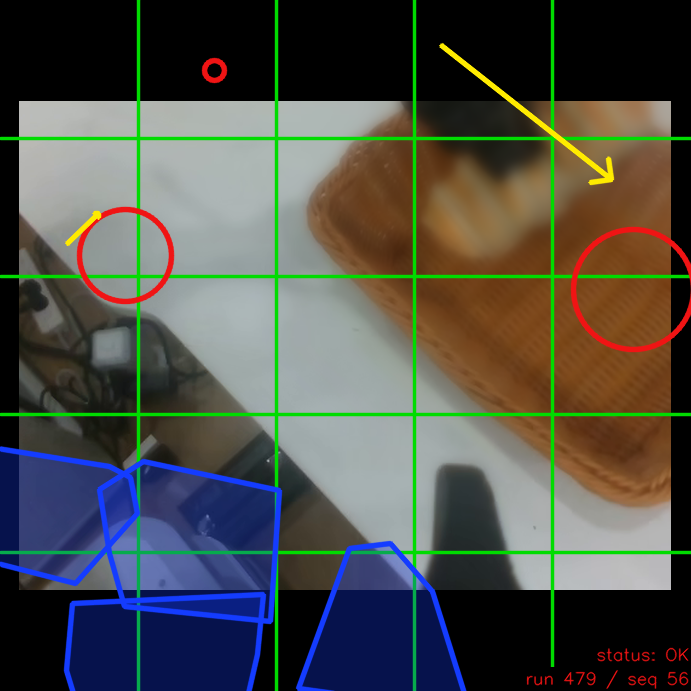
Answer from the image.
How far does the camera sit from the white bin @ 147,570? Roughly 0.816 metres.
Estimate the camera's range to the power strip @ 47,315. Roughly 1.612 metres.
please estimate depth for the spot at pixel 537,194 Roughly 0.413 metres.
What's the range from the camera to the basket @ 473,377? Roughly 0.433 metres.
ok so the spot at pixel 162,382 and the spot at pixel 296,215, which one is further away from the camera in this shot The spot at pixel 162,382.
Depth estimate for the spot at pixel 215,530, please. Roughly 1.291 metres.
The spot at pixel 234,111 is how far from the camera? Roughly 0.634 metres.
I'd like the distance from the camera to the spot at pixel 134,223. Roughly 0.618 metres.
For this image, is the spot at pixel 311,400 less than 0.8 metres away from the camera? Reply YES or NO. YES.
